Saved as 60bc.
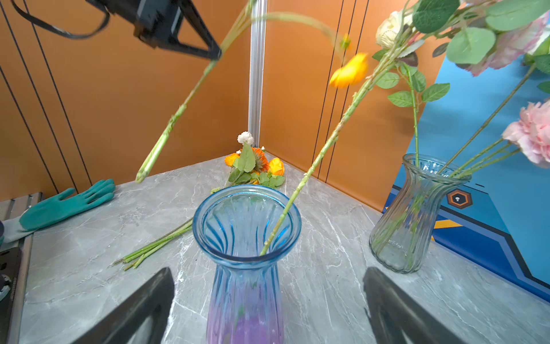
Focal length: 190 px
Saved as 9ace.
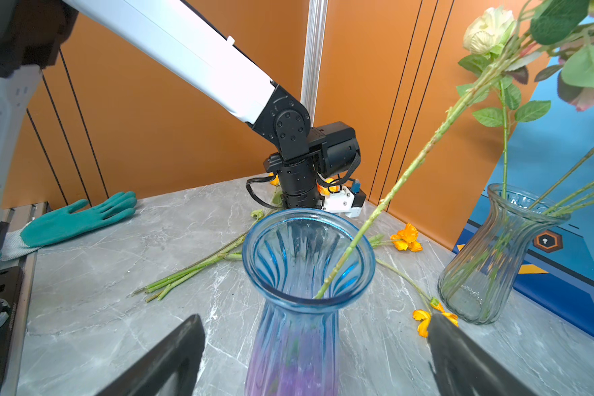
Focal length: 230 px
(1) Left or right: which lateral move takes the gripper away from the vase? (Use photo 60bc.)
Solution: Left.
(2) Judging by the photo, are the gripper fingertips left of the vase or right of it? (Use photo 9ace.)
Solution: Left.
